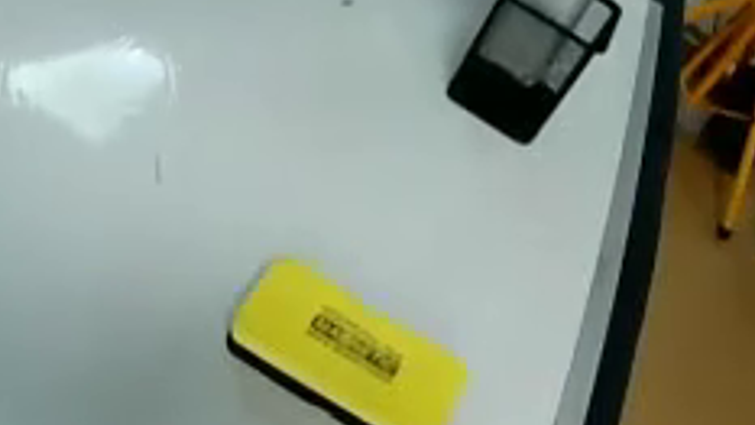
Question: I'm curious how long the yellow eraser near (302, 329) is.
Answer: 4.2 inches

